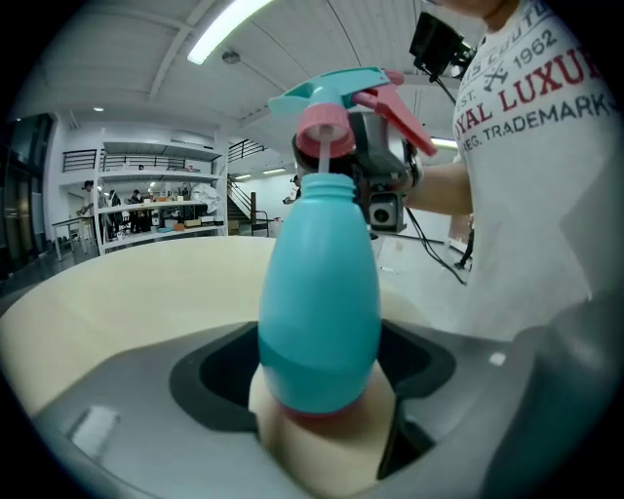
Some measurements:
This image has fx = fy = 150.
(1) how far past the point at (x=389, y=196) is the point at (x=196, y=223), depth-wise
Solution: About 1.82 m further away.
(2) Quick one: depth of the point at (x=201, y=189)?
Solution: It's 1.91 m away.
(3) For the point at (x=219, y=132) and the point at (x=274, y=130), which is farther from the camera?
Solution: The farther one is the point at (x=274, y=130).
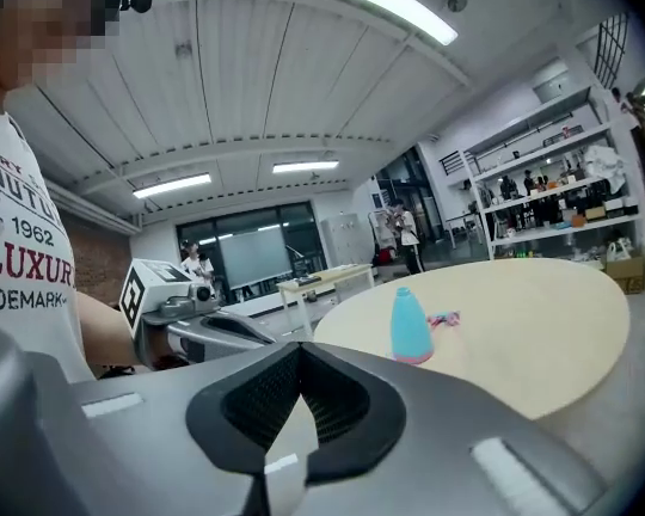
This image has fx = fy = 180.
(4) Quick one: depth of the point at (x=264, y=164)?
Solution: It's 2.93 m away.
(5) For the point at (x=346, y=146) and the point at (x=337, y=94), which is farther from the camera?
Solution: The farther one is the point at (x=346, y=146).
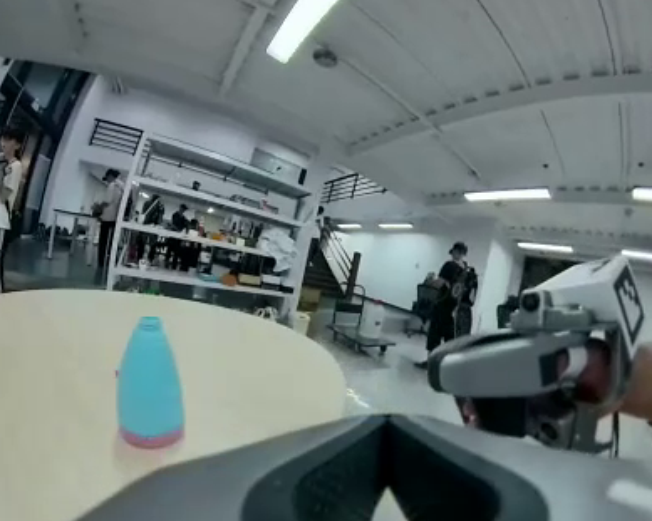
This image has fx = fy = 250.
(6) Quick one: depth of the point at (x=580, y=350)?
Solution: It's 0.10 m away.
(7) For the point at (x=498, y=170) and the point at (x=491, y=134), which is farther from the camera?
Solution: The farther one is the point at (x=498, y=170).
